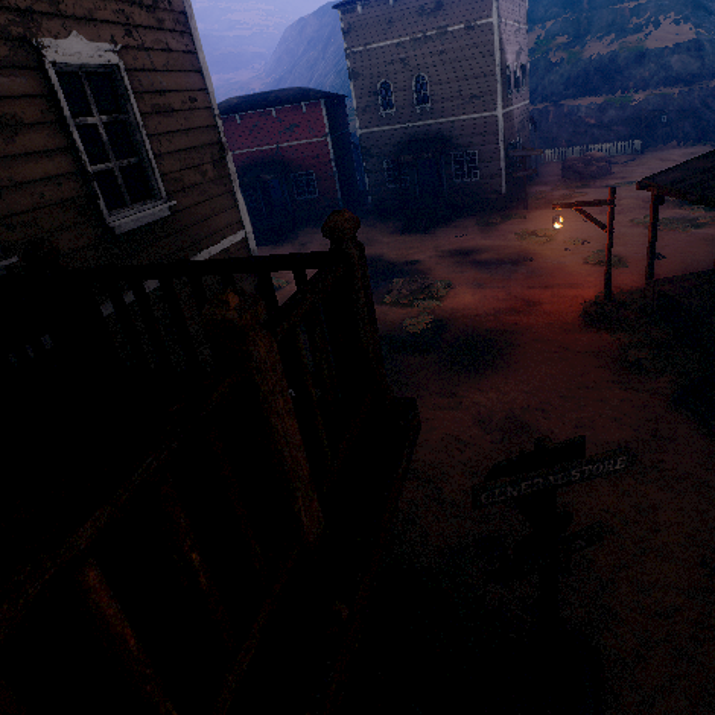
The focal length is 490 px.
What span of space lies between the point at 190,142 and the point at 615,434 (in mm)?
8794

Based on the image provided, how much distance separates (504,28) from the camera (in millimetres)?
22163

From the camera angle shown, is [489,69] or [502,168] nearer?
[489,69]

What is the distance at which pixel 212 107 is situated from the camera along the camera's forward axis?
6256 millimetres

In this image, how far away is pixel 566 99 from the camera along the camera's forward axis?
39802 millimetres

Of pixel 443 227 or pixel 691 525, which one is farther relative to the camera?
pixel 443 227

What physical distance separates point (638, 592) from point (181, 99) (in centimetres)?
862

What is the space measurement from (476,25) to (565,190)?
1042cm

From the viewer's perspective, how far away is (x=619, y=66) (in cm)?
3740

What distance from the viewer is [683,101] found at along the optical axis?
109ft

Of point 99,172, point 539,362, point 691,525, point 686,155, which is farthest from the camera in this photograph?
point 686,155

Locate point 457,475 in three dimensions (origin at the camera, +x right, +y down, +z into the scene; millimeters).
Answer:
(1864, 2147, 9098)

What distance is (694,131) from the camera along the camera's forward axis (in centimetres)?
3262

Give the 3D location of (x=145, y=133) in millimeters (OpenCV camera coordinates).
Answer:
(-2260, -2414, 5166)

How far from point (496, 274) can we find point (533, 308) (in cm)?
337

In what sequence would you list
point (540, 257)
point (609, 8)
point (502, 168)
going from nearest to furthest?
point (540, 257) < point (502, 168) < point (609, 8)

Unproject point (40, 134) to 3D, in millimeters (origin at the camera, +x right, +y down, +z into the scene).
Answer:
(-2682, -1904, 4148)

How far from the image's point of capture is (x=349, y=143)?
3331 centimetres

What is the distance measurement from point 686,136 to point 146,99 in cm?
4003

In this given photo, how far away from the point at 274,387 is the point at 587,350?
39.7 feet

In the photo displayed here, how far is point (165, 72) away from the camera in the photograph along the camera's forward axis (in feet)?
18.0

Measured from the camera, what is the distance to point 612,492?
8075 mm

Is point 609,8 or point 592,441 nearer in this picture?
point 592,441
